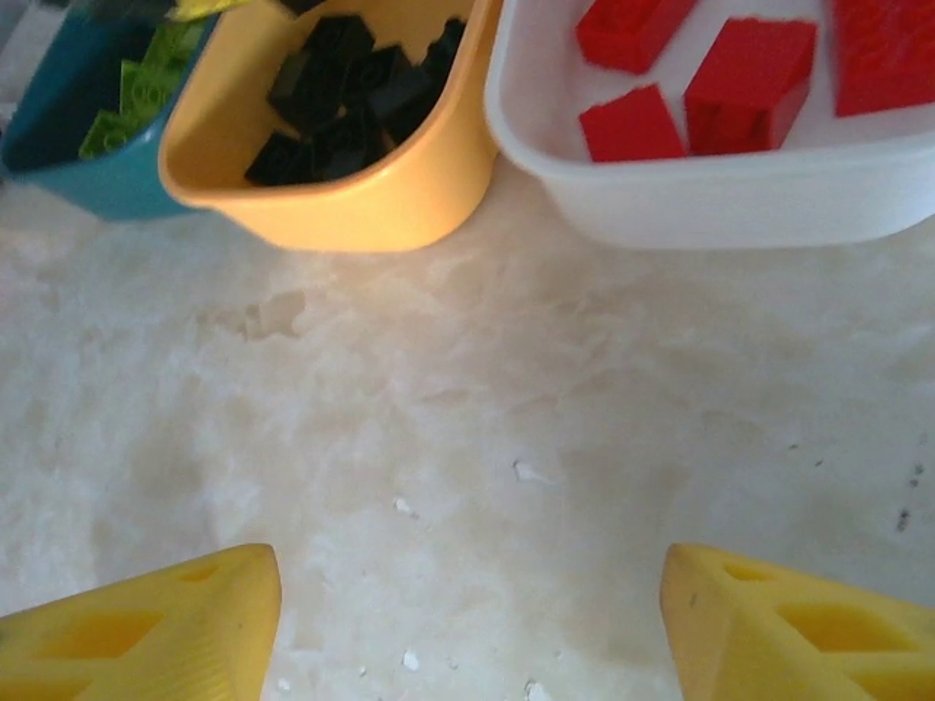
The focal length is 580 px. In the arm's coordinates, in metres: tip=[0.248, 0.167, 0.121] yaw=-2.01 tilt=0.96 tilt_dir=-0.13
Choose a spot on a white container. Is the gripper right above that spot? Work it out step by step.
White container: at (852, 178)
Spot straight below the gripper: (608, 600)
Gap right in the image ≈ 0.087 m
Gap up in the image ≈ 0.099 m
Image right, in the arm's axes = (cos(yaw), sin(yaw)) = (cos(-2.01), sin(-2.01)) = (-0.425, -0.905)
Image up, in the arm's axes = (-sin(yaw), cos(yaw)) = (0.905, -0.425)
Move = gap right × image right + gap up × image up = 0.087 × (-0.425, -0.905) + 0.099 × (0.905, -0.425) = (0.053, -0.121) m
New position = tip + move = (0.248, 0.167) + (0.053, -0.121) = (0.301, 0.046) m
Distance to move = √(0.053² + (-0.121)²) = 0.132 m
Lined up (within 0.02 m)? 0.132 ≥ 0.02, so no
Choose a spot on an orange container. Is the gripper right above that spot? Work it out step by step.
Orange container: at (398, 205)
Spot straight below the gripper: (608, 600)
Gap right in the image ≈ -0.058 m
Gap up in the image ≈ 0.144 m
Image right, in the arm's axes = (cos(yaw), sin(yaw)) = (cos(-2.01), sin(-2.01)) = (-0.425, -0.905)
Image up, in the arm's axes = (-sin(yaw), cos(yaw)) = (0.905, -0.425)
Move = gap right × image right + gap up × image up = -0.058 × (-0.425, -0.905) + 0.144 × (0.905, -0.425) = (0.155, -0.009) m
New position = tip + move = (0.248, 0.167) + (0.155, -0.009) = (0.403, 0.158) m
Distance to move = √(0.155² + (-0.009)²) = 0.155 m
Lined up (within 0.02 m)? 0.155 ≥ 0.02, so no
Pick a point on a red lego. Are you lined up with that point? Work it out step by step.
Red lego: at (751, 83)
Spot straight below the gripper: (608, 600)
Gap right in the image ≈ 0.076 m
Gap up in the image ≈ 0.161 m
Image right, in the arm's axes = (cos(yaw), sin(yaw)) = (cos(-2.01), sin(-2.01)) = (-0.425, -0.905)
Image up, in the arm's axes = (-sin(yaw), cos(yaw)) = (0.905, -0.425)
Move = gap right × image right + gap up × image up = 0.076 × (-0.425, -0.905) + 0.161 × (0.905, -0.425) = (0.113, -0.137) m
New position = tip + move = (0.248, 0.167) + (0.113, -0.137) = (0.361, 0.030) m
Distance to move = √(0.113² + (-0.137)²) = 0.178 m
Lined up (within 0.02 m)? 0.178 ≥ 0.02, so no
